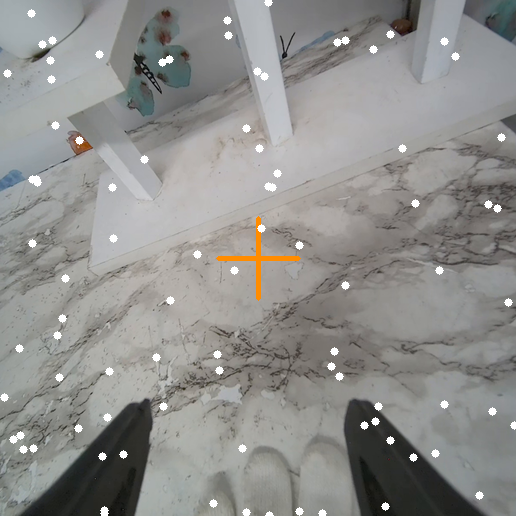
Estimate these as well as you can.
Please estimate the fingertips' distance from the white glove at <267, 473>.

Around 11.5 centimeters, I'd say.

